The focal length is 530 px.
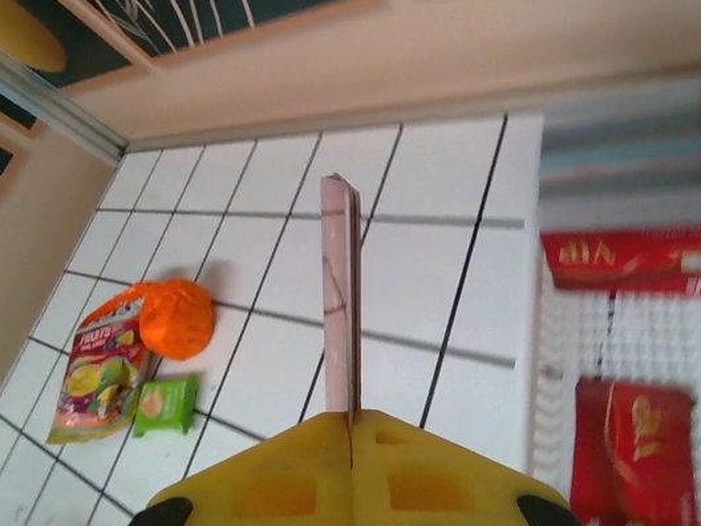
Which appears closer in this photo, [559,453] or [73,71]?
[559,453]

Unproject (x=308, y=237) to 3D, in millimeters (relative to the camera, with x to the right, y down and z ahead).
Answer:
(-39, -24, 490)

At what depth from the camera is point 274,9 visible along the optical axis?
0.458 m

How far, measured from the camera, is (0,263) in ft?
2.442

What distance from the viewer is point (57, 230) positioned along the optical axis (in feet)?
2.618

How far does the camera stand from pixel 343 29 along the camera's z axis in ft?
1.469

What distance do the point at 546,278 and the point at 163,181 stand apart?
0.522 metres

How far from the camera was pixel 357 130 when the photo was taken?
0.518 meters

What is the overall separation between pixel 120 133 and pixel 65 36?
21.2 centimetres

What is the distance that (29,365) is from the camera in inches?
26.42

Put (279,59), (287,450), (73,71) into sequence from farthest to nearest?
(73,71) → (279,59) → (287,450)

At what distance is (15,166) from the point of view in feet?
2.476

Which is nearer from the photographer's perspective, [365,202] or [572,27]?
[572,27]

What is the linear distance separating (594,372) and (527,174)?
0.154 m

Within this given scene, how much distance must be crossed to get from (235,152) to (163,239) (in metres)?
0.136

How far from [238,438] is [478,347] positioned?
0.213 m

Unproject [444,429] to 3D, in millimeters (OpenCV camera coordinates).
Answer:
(60, 107, 342)

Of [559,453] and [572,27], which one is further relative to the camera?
[572,27]

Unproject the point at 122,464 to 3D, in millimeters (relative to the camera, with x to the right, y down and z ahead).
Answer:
(-216, 190, 494)

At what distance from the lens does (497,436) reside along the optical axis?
32.2 centimetres

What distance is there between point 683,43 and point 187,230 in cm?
49.8

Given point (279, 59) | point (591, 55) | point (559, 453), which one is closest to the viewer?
point (559, 453)

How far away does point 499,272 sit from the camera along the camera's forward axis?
368 mm
